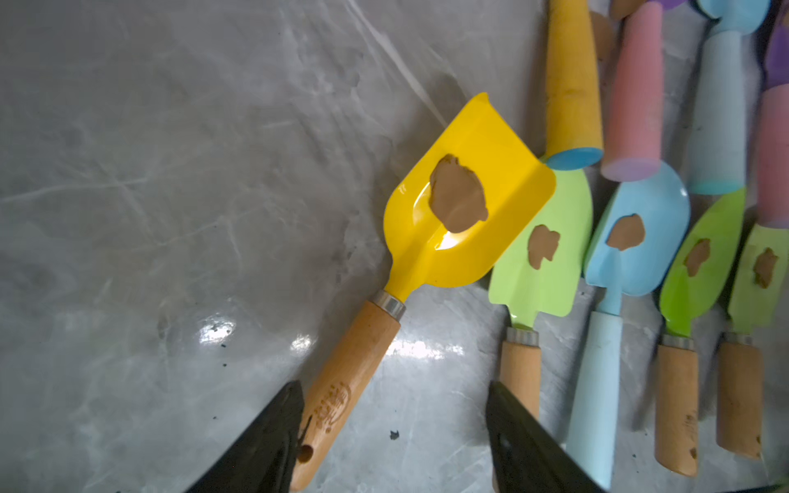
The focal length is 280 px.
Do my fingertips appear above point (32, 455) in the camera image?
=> yes
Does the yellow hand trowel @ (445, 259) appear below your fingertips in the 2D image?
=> no
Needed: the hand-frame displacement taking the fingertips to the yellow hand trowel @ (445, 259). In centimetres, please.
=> 3.0 centimetres to the right, then 1.0 centimetres up, then 7.3 centimetres forward
